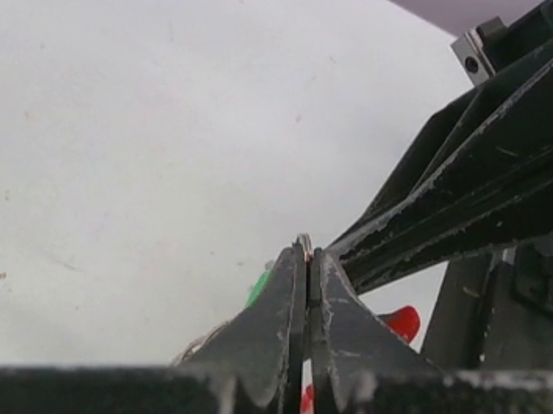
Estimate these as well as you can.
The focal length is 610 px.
(1) Would you say the spot at (219, 74) or the spot at (186, 214) is farther from the camera?
(a) the spot at (219, 74) (b) the spot at (186, 214)
Solution: a
(2) Would you say the spot at (225, 121) or the spot at (453, 139) is farther from the camera?
(a) the spot at (453, 139) (b) the spot at (225, 121)
Solution: b
(3) Would you say the spot at (32, 353) or the spot at (324, 319) is farther from the camera?
(a) the spot at (324, 319) (b) the spot at (32, 353)
Solution: b
